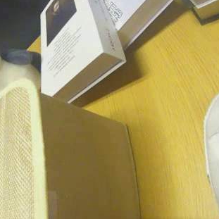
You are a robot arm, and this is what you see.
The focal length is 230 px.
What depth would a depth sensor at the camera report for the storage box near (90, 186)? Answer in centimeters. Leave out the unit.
20.3

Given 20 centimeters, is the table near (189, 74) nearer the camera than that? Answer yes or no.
No

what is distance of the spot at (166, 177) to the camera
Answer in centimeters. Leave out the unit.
25.8

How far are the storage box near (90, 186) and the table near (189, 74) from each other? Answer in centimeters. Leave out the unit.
19.9

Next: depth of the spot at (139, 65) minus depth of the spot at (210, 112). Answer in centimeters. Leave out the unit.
13.7

